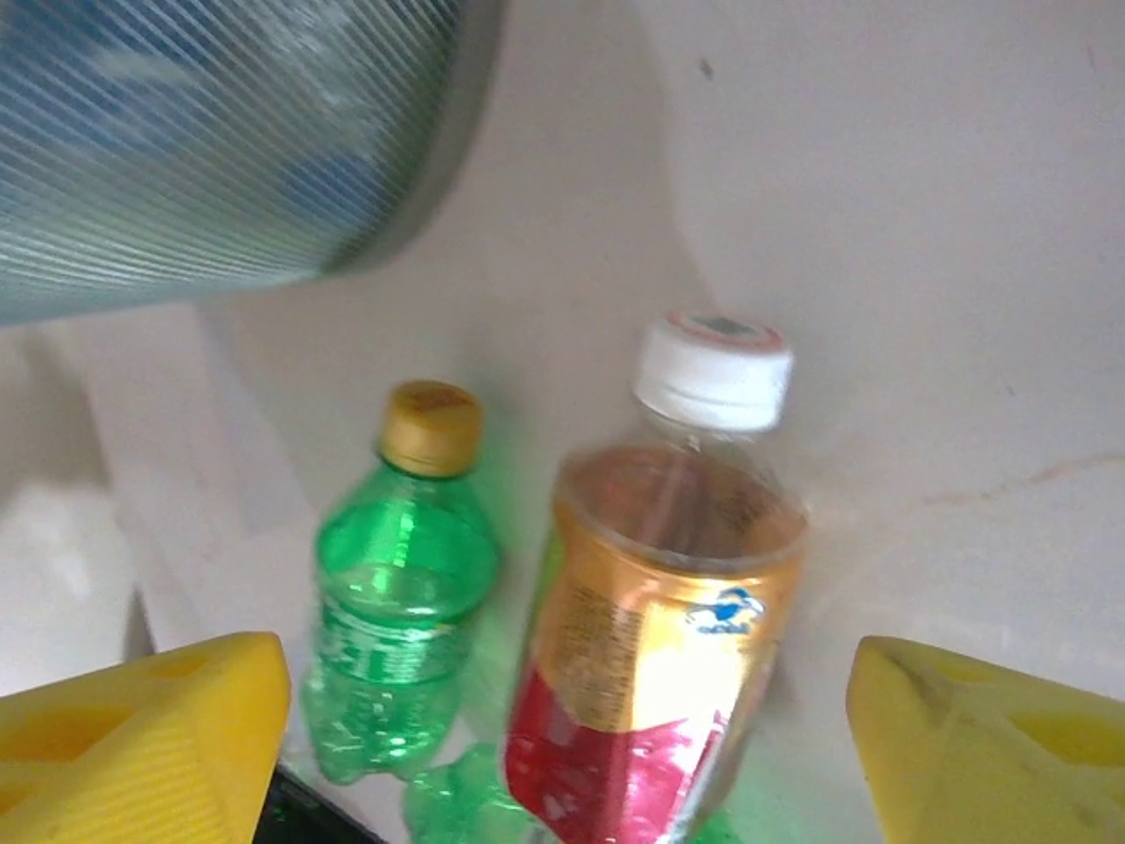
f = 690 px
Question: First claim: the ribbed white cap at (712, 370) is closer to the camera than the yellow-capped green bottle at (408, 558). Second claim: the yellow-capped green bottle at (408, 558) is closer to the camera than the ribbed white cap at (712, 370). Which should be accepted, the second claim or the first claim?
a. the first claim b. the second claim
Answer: a

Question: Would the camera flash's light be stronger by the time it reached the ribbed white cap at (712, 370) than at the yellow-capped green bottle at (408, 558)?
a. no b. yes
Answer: b

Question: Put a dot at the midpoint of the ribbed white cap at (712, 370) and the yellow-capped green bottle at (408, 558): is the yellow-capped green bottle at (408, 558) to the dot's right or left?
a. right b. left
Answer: b

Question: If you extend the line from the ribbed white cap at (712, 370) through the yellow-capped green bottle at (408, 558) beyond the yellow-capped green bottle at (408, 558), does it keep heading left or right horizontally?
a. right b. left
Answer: b

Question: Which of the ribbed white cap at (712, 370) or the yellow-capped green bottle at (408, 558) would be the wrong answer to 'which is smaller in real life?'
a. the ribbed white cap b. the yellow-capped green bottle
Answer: b

